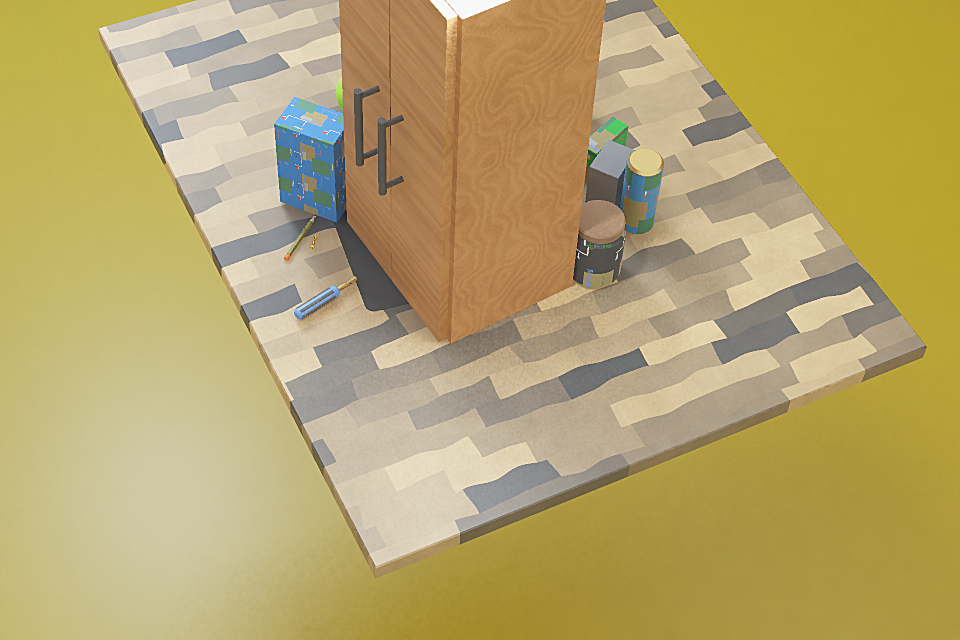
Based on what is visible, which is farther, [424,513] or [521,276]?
[521,276]

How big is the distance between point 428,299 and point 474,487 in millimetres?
276

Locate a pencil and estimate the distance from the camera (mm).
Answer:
[299,239], 2581 mm

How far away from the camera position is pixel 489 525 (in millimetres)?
2314

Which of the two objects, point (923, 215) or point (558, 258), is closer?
point (558, 258)

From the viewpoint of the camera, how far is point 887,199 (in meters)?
3.871

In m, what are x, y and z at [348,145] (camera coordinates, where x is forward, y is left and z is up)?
(2.468, 0.182, 0.242)

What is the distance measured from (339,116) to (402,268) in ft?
0.774

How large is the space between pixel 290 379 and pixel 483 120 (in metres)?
0.499

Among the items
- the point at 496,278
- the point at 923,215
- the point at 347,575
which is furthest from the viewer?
the point at 923,215

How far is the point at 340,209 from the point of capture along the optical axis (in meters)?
2.606

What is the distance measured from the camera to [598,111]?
9.094 feet

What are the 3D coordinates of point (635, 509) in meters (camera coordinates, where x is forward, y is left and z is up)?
(3.362, -0.293, -0.357)

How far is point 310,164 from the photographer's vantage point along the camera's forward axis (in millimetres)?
2536

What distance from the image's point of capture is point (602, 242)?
8.112 ft

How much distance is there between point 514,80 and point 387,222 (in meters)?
0.393

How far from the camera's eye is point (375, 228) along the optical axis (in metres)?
2.513

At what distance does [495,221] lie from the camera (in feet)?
7.641

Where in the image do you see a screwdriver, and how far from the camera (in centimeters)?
(320, 300), 250.0 centimeters
